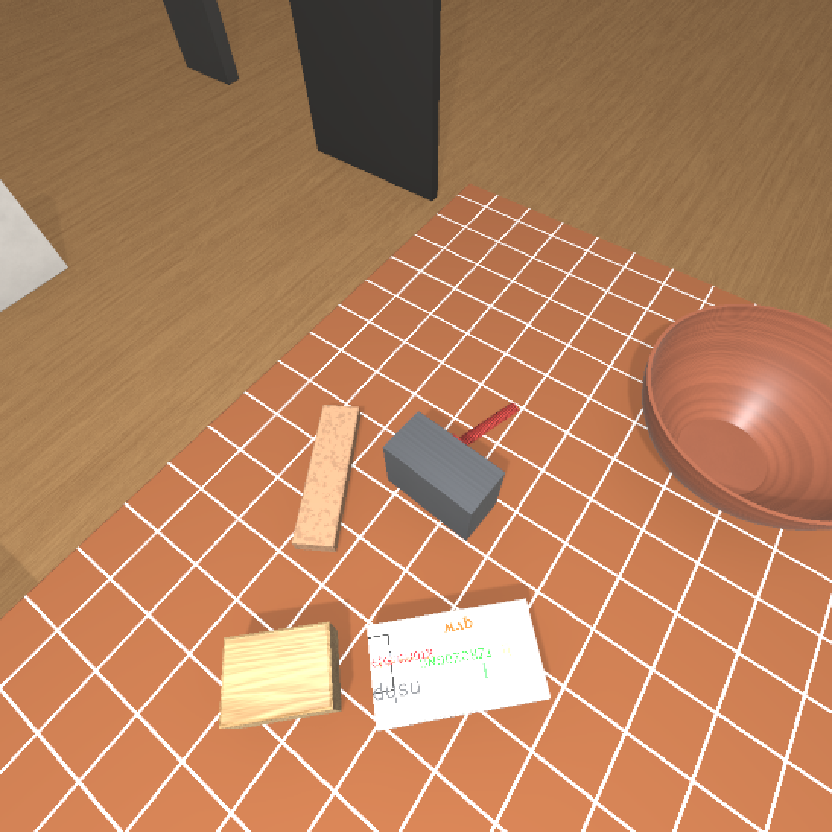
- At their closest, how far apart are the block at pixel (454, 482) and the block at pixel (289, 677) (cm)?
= 8.4
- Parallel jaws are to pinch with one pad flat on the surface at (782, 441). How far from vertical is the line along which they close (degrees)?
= 44
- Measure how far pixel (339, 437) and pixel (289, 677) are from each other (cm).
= 14.0
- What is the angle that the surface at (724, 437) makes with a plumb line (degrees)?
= 90
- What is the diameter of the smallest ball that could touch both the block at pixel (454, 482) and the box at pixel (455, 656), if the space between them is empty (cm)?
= 4.2
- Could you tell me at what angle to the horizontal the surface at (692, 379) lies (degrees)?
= 51
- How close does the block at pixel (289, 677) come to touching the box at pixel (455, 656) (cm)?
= 1.8
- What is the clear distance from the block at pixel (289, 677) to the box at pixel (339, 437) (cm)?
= 4.3
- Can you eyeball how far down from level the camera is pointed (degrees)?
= 59
